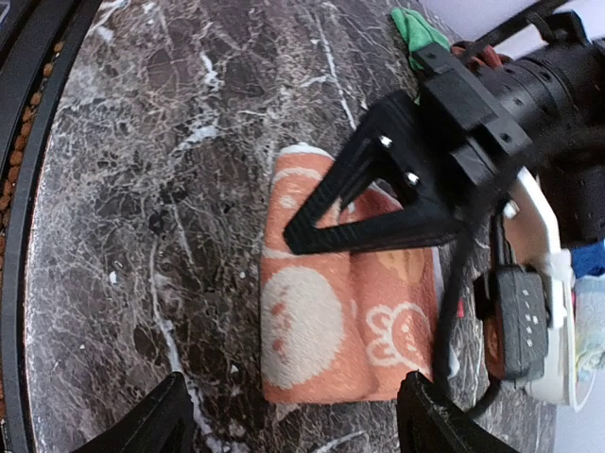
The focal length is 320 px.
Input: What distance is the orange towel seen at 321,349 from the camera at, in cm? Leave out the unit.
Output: 12.2
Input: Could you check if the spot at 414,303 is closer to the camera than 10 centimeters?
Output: no
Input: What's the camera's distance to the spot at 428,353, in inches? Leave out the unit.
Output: 7.2
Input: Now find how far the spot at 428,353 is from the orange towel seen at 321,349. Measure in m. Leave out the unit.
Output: 0.101
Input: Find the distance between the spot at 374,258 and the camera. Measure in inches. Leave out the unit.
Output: 7.3
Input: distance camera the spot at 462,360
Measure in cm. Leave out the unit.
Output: 24.8
